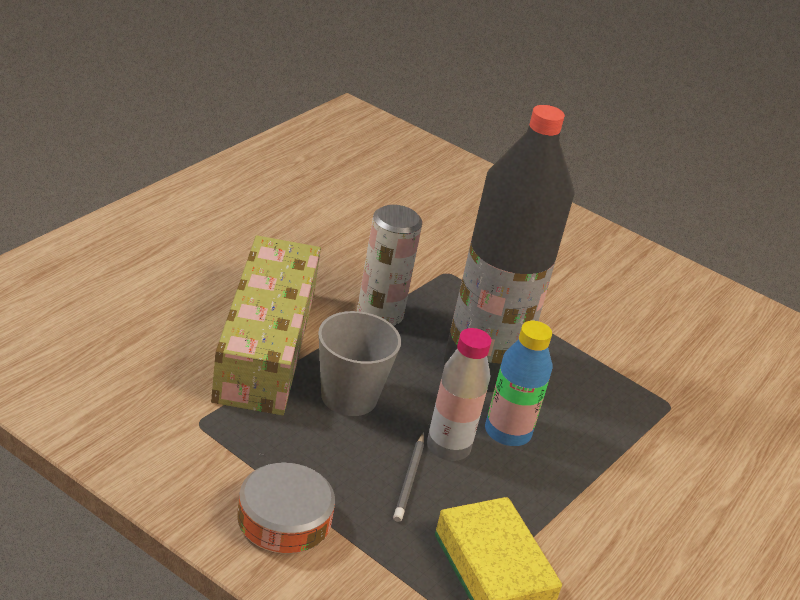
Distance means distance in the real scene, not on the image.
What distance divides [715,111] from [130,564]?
2743 millimetres

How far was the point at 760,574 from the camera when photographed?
1.139 metres

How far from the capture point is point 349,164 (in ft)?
5.341

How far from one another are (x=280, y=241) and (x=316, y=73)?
8.710ft

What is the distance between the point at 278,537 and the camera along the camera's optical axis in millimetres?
1049

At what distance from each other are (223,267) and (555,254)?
1.319 ft

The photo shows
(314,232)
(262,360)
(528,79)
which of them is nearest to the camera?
(262,360)

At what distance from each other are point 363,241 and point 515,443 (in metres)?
0.374

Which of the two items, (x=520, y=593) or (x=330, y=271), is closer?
(x=520, y=593)

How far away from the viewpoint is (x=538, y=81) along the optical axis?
411.8 centimetres

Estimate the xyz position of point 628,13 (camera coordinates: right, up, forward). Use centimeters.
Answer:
(89.3, 112.0, 475.0)

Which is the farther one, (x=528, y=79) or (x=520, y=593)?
(x=528, y=79)

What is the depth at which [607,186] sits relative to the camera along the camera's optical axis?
11.836 ft

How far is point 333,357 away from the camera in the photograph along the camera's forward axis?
3.854 ft

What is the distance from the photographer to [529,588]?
103.5cm

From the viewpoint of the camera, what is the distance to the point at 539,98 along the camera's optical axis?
4014mm

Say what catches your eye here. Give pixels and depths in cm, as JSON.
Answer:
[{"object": "pencil", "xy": [409, 479], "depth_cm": 115.4}, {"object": "can", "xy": [390, 262], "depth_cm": 129.2}]

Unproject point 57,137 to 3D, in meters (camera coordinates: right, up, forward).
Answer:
(-0.941, 0.446, 3.337)
